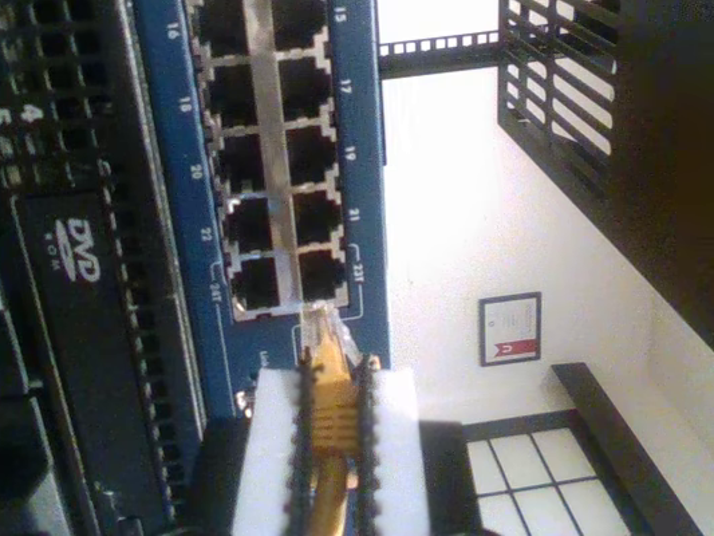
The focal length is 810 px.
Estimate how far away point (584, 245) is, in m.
4.315
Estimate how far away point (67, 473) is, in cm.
17.2
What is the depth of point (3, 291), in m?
0.152
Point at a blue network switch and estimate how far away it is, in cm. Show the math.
Pixel: (224, 26)
Endpoints: (162, 156), (381, 126)
Size in pixels = sqrt((381 - 162)^2 + (156 - 126)^2) = 221 px
True size ≈ 4.3 cm
Distance from the camera = focal length * true size / size in pixels = 810 * 4.3 / 221 = 15.8 cm
